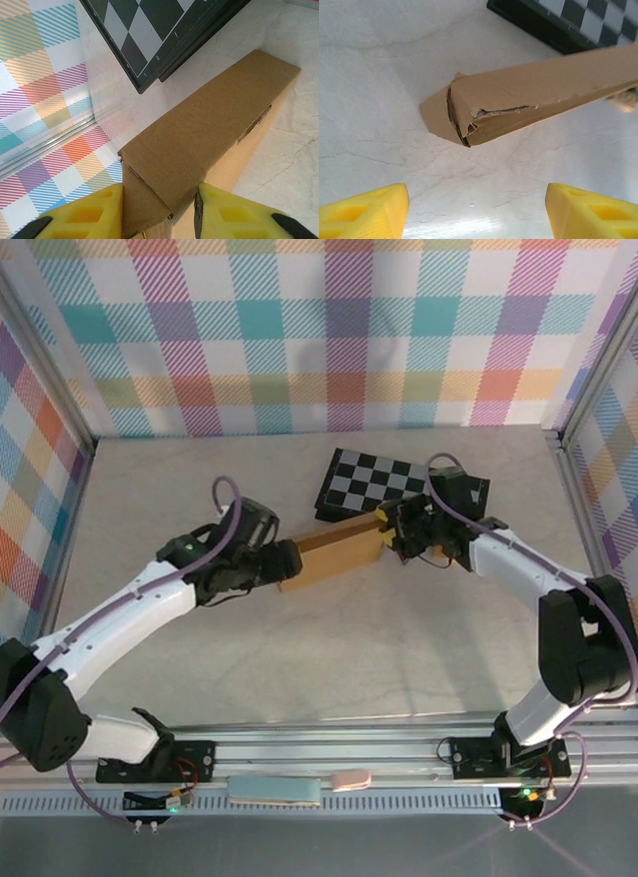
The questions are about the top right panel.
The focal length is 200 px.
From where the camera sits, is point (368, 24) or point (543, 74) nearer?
point (543, 74)

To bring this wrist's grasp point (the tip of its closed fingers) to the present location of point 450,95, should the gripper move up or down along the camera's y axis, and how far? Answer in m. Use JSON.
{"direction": "up", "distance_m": 0.051}

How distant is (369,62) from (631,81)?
10.05 inches

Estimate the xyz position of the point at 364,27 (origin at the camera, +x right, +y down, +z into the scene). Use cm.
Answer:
(-12.9, -10.7, 22.4)

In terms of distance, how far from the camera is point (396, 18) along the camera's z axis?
23.7 centimetres

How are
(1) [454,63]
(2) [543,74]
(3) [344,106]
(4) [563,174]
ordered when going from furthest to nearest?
(4) [563,174] > (1) [454,63] > (3) [344,106] > (2) [543,74]

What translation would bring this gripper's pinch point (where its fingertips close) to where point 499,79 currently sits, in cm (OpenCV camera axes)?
(1.4, -6.0, 2.9)

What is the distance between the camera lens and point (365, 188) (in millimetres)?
216

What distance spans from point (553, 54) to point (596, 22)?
0.078 meters

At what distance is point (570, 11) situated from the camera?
284mm

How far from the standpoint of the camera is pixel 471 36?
0.271 meters

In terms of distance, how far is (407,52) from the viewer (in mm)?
240

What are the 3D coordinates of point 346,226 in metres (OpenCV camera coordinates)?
(-0.038, 0.032, 0.057)

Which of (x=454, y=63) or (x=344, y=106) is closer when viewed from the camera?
(x=344, y=106)

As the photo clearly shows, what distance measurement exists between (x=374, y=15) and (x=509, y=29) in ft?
0.602

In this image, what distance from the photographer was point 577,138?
32.9 centimetres

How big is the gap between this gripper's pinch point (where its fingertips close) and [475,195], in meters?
0.180

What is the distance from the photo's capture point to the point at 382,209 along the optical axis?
68mm

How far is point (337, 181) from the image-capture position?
20.7cm

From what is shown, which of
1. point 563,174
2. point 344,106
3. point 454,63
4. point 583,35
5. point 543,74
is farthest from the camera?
point 563,174

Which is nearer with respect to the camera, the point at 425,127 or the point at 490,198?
the point at 425,127

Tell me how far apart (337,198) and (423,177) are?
0.090 m

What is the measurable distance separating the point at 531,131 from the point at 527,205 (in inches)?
4.31

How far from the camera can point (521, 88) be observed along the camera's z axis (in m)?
0.120

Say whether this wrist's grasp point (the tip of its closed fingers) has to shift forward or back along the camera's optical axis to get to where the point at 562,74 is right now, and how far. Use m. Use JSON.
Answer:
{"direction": "forward", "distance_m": 0.042}

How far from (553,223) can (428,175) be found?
18.2cm

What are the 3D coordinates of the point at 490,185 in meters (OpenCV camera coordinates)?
(0.021, 0.091, 0.269)
